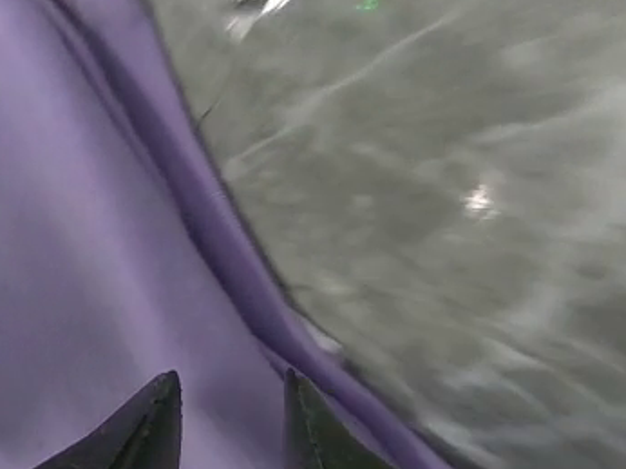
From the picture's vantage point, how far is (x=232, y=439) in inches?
7.73

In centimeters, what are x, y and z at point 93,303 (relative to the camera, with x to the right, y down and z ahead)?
(-7.1, 2.2, 22.3)

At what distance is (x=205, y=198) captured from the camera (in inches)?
7.40

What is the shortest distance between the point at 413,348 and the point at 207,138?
74mm

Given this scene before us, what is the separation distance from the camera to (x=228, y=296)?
0.193 metres

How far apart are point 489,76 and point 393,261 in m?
0.044

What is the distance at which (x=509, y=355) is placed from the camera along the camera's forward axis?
5.98 inches

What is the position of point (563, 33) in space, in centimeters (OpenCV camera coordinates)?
(4.4, -3.5, 13.3)

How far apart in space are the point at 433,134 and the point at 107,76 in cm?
9.8

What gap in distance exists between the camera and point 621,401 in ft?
0.462

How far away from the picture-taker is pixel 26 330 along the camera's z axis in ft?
0.822

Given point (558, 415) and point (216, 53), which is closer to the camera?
point (558, 415)

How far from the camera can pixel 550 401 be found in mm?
149

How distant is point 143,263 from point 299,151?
6.2cm

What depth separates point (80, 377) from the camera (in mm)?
237

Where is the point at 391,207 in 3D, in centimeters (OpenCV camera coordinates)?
(1.7, -0.6, 15.9)

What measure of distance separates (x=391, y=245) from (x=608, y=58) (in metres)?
0.056

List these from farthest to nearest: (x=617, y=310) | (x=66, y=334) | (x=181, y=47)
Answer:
1. (x=66, y=334)
2. (x=181, y=47)
3. (x=617, y=310)

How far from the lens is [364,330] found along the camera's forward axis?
0.171m

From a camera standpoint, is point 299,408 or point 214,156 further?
point 214,156

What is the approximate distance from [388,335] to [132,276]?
81mm

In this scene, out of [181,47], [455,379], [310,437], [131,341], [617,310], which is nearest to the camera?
[310,437]

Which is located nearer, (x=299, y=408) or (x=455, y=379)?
(x=299, y=408)
